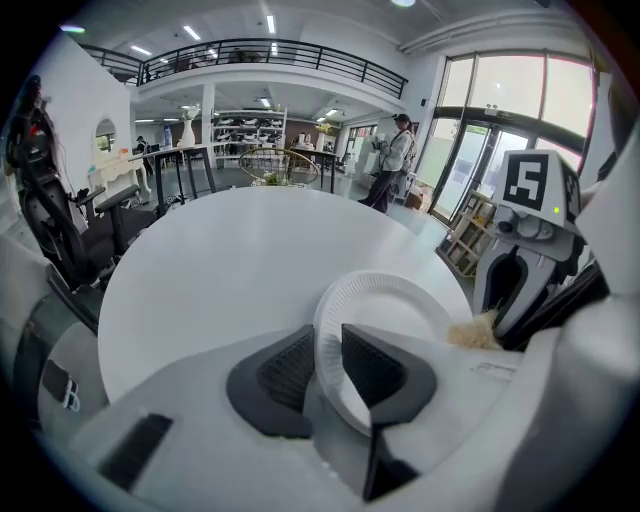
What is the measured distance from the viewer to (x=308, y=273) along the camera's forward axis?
160mm

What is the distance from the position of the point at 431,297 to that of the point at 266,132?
4385mm

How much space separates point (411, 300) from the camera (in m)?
0.14

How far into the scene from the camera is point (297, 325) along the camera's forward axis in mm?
116

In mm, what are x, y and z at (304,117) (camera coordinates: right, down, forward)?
(-591, -3959, 3535)

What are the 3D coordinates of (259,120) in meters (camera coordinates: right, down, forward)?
(-1.559, -3.171, 2.771)

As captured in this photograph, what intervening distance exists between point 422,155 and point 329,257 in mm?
4033

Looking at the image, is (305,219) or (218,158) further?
(218,158)

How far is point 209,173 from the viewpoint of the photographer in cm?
119.2

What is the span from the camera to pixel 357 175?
368.7 centimetres

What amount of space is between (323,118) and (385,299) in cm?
547.8

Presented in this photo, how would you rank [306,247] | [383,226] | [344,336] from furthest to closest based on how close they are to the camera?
[383,226], [306,247], [344,336]

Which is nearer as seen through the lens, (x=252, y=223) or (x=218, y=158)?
(x=252, y=223)

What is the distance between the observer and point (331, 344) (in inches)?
4.15

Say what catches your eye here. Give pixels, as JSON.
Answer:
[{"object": "person", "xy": [398, 159]}]

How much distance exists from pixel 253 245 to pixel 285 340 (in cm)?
12.7

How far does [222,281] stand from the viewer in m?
0.13

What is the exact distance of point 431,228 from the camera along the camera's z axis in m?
2.23
